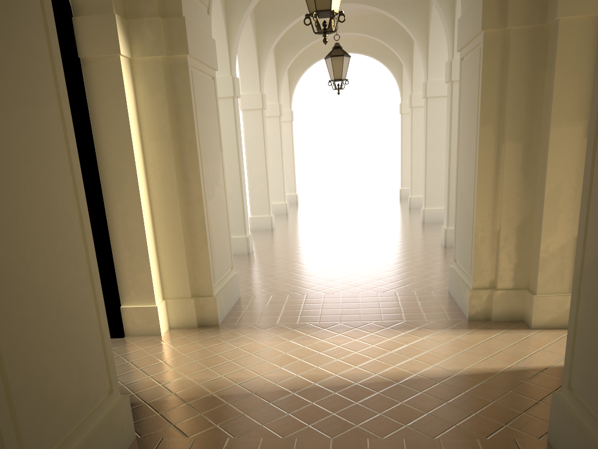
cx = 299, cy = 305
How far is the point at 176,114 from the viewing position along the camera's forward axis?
21.8ft

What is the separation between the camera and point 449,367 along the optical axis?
559 cm

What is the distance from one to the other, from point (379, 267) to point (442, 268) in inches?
47.9

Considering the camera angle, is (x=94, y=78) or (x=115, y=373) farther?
(x=94, y=78)

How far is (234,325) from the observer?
734cm

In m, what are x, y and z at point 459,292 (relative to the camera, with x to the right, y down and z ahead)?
(2.37, -0.21, 7.57)

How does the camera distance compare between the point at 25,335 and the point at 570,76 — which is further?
the point at 570,76

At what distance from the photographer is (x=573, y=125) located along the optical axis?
586cm

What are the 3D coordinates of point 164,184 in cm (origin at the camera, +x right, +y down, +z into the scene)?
(-179, -162, 683)

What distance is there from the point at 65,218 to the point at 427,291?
616 cm

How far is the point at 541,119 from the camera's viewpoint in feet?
20.2

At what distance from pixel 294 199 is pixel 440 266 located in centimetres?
1413

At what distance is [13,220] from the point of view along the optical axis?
121 inches

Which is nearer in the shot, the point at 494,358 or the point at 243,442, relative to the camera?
the point at 243,442

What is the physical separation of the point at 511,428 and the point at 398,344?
2131mm

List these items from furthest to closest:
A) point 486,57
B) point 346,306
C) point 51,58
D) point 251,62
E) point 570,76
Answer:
point 251,62
point 346,306
point 486,57
point 570,76
point 51,58

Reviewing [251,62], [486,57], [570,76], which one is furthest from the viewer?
[251,62]

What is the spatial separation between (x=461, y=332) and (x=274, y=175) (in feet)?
46.5

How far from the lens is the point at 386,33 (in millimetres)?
17593

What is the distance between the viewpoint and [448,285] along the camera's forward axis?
28.8 ft

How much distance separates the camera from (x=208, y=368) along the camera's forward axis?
19.5 ft

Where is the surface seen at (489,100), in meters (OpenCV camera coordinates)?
(2.32, -2.50, 6.23)

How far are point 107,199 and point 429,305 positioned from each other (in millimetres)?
4798
